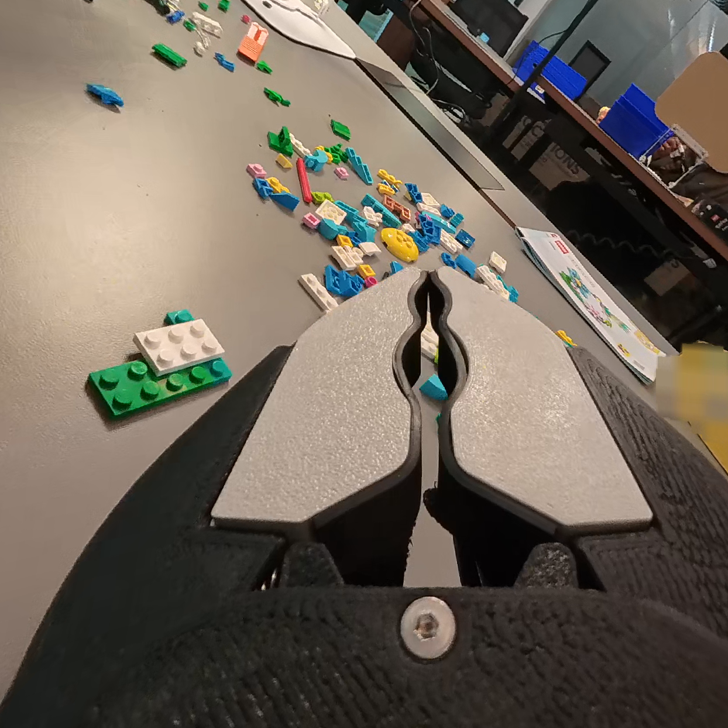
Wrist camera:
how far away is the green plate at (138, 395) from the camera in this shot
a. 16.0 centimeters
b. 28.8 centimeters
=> a
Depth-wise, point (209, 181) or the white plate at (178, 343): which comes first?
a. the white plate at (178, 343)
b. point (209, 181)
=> a
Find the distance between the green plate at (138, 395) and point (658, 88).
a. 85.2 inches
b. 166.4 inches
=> b
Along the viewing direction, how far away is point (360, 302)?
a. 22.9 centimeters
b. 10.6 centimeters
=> b
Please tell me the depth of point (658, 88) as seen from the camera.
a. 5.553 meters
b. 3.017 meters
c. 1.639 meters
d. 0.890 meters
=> b
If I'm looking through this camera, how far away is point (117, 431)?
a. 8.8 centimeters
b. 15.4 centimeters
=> b
